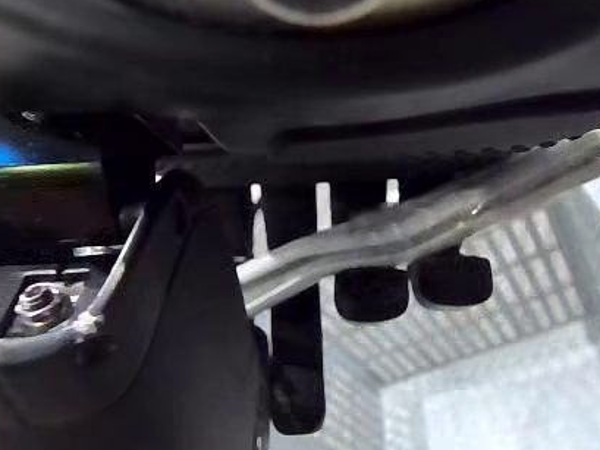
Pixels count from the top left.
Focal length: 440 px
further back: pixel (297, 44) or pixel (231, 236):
pixel (231, 236)
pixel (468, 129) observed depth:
2.5 inches
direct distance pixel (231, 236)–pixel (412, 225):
1.7 inches
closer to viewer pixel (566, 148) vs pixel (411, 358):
pixel (566, 148)
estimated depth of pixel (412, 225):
4.2 inches
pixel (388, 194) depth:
4.5 inches
